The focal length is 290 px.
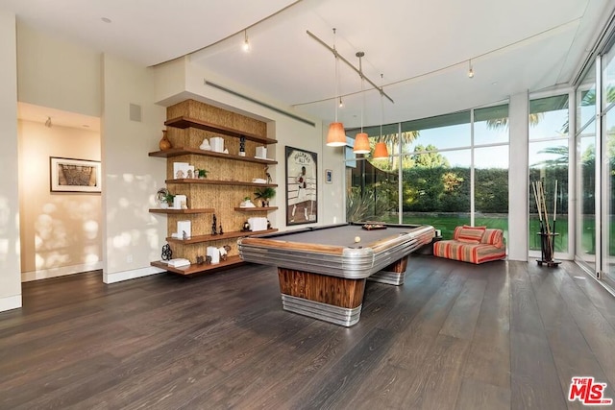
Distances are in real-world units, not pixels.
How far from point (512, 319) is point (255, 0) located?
4253mm

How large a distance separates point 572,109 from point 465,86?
228 centimetres

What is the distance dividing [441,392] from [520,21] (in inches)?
161

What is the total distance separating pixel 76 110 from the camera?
4234mm

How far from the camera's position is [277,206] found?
20.6 feet

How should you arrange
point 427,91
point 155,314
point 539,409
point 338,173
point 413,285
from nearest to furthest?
1. point 539,409
2. point 155,314
3. point 413,285
4. point 427,91
5. point 338,173

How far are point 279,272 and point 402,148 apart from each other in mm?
5705

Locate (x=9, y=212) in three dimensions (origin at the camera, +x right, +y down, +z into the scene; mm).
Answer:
(-3441, 89, 3326)

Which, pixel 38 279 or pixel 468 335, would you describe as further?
pixel 38 279

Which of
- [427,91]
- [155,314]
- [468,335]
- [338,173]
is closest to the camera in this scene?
[468,335]

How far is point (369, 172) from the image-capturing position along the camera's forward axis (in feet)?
27.7

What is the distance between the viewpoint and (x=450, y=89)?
17.9 feet

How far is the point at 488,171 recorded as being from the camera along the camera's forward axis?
21.4 ft

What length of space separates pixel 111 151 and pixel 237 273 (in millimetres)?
2751

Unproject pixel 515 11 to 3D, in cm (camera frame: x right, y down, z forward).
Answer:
(233, -218, 323)

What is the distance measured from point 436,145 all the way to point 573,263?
11.8 ft

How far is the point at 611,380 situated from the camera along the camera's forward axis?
1.96 m

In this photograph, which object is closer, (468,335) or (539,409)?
(539,409)

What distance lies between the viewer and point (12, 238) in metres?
3.35

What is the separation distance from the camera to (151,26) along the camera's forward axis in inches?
138

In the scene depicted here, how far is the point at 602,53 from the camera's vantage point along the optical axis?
410cm

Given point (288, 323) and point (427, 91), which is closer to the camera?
point (288, 323)

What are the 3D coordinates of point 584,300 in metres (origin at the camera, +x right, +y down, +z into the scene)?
(3.37, 1.16, 3.50)
